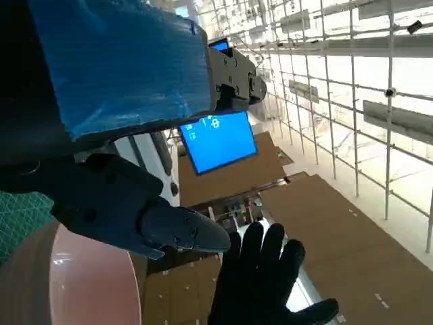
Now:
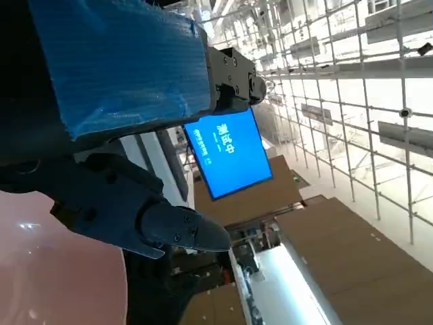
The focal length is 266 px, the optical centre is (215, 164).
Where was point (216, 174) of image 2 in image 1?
[201, 149]
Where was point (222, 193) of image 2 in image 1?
[207, 168]
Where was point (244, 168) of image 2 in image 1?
[229, 144]
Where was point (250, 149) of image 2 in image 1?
[236, 125]
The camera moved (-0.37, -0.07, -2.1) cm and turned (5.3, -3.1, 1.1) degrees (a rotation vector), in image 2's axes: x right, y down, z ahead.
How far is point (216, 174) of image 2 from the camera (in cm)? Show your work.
Same point in image 1: (201, 149)
Lens distortion: small
Corrected for the turn = (201, 149) rotated by (-5.3, 3.1, -1.1) degrees = (215, 174)
Disparity in x = 215 - 216 = -1 px, too small to triangulate
Depth ≈ 130.5 cm
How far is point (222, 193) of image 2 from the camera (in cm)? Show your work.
Same point in image 1: (207, 168)
Lens distortion: small
Corrected for the turn = (207, 168) rotated by (-5.3, 3.1, -1.1) degrees = (222, 193)
Disparity in x = 222 - 222 = 0 px, too small to triangulate
Depth ≈ 133.0 cm
